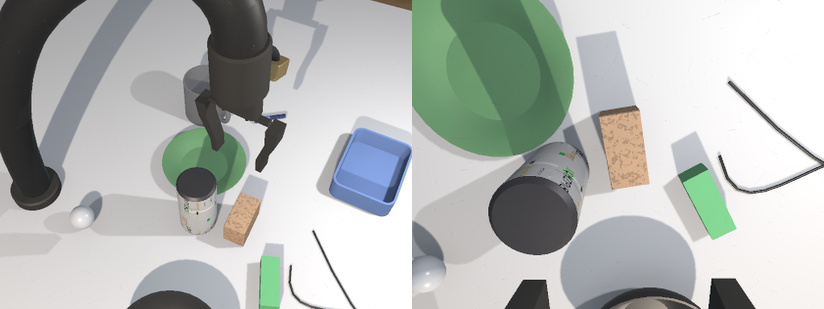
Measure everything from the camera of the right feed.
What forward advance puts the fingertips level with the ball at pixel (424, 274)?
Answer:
approximately 18 cm
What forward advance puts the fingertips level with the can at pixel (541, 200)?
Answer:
approximately 10 cm
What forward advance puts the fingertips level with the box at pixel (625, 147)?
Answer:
approximately 17 cm
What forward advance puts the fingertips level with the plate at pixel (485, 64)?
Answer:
approximately 21 cm
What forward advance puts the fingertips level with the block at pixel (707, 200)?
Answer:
approximately 20 cm
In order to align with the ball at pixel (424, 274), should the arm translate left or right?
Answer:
left
